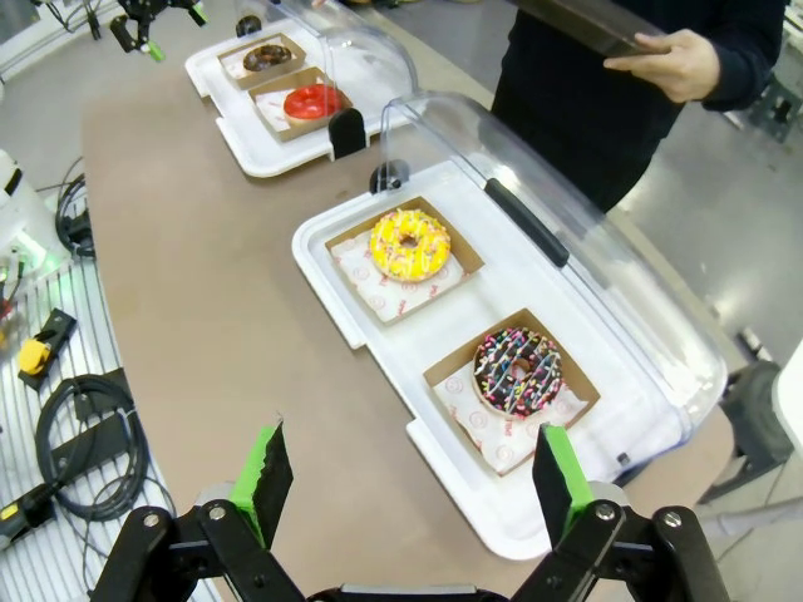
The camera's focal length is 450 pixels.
The chocolate donut at (517, 363) or the yellow donut at (410, 245), farther from camera? Answer: yellow donut
need width of the chocolate donut at (517, 363)
Use metres. Round it. Answer: 0.09
Does a 0.04 m opening suffice to grasp the yellow donut at (410, 245) across its width? Answer: No
